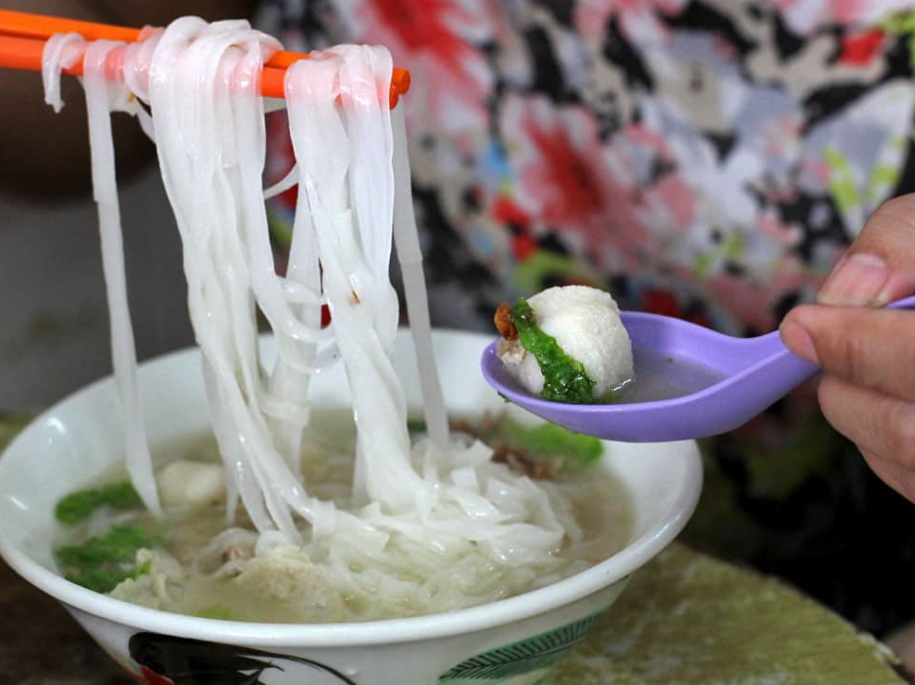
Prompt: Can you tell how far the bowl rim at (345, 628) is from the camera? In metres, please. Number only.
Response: 0.433

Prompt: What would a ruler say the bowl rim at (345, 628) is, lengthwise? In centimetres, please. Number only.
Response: 17.5

